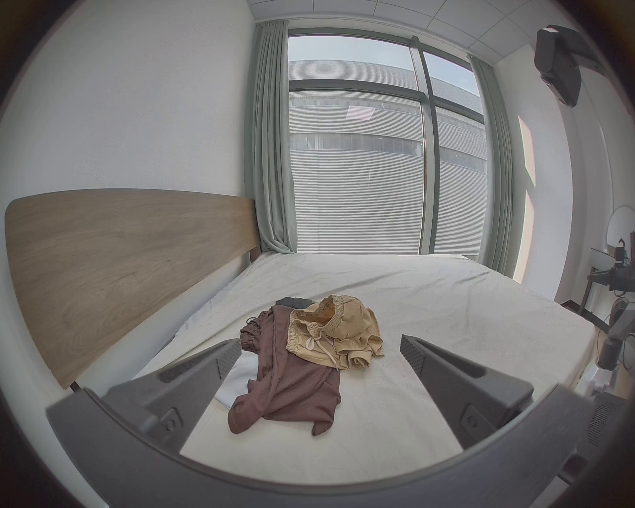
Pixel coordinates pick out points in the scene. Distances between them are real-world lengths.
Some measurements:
Query: What's the spatial distance between the spot at pixel (317, 284) and the spot at pixel (362, 410)?
Result: 636 mm
Query: What's the spatial distance between the spot at pixel (307, 393) and the spot at pixel (422, 239)?
Result: 1751 mm
Query: What's the spatial distance between the spot at pixel (409, 198) and the spot at pixel (262, 143)?
Result: 1436 mm
